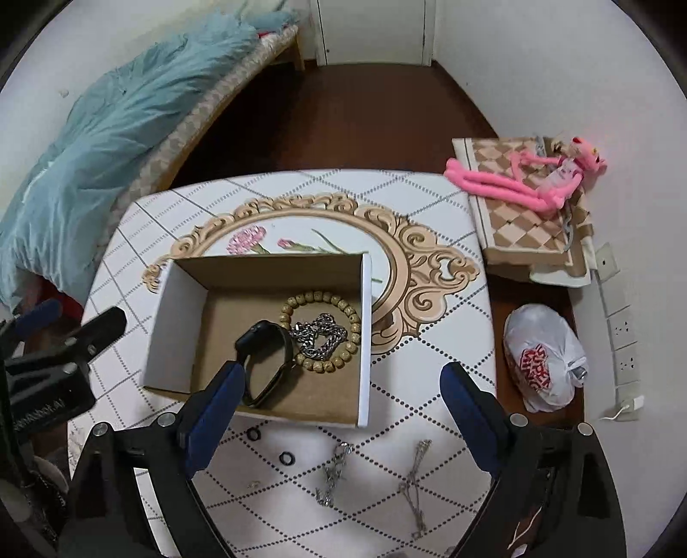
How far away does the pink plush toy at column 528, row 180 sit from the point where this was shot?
60.6 centimetres
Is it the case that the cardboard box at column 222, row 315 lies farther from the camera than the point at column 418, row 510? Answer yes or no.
yes
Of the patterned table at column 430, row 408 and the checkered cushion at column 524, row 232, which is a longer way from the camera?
the checkered cushion
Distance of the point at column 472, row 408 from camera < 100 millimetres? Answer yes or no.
yes
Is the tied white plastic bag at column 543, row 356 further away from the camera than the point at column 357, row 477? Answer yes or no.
yes
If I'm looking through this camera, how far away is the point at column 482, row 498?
16.6 centimetres
